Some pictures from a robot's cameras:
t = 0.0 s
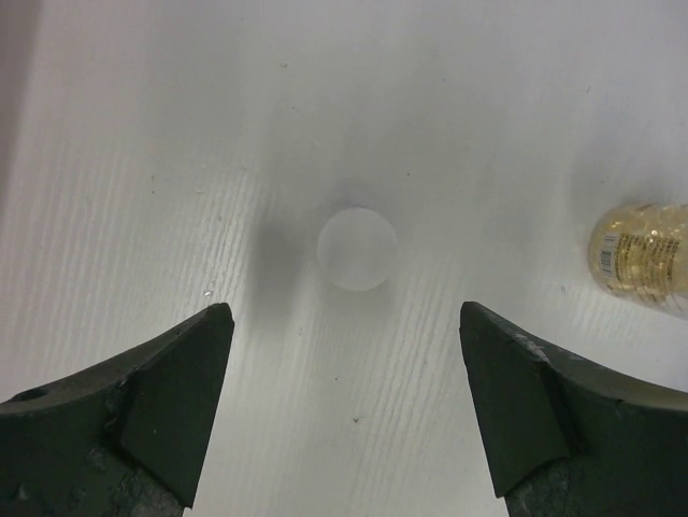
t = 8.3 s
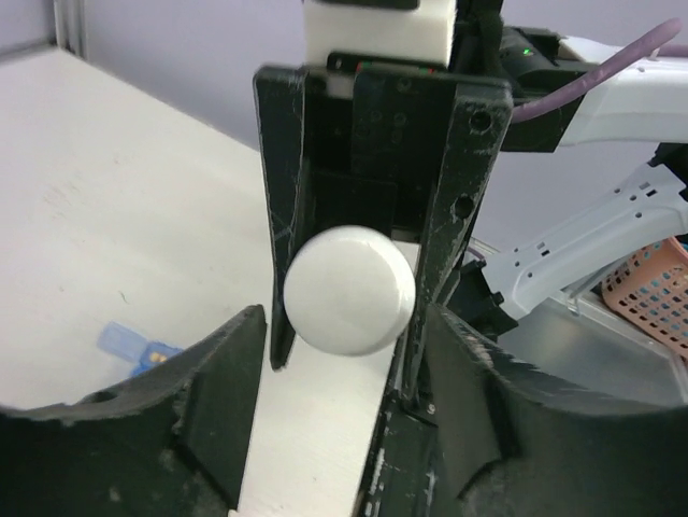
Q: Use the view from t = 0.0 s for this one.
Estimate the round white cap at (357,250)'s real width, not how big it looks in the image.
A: Around 39 millimetres.
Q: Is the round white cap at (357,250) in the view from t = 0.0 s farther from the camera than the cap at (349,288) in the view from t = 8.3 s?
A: Yes.
